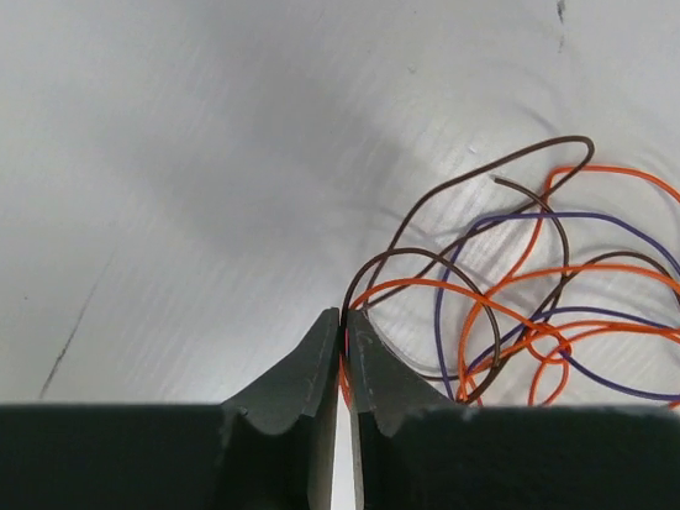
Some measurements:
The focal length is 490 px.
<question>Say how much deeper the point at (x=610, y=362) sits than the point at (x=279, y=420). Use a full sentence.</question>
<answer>The range offset of the point at (x=610, y=362) beyond the point at (x=279, y=420) is 12.3 cm.</answer>
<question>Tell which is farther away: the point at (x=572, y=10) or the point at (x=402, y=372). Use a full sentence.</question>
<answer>When the point at (x=572, y=10) and the point at (x=402, y=372) are compared by camera distance, the farther is the point at (x=572, y=10).</answer>
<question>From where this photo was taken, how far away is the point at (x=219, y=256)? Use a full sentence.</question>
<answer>From where the picture was taken, the point at (x=219, y=256) is about 17.9 cm away.</answer>
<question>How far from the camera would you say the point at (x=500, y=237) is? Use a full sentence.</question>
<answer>The distance between the lens and the point at (x=500, y=237) is 17.6 cm.</answer>
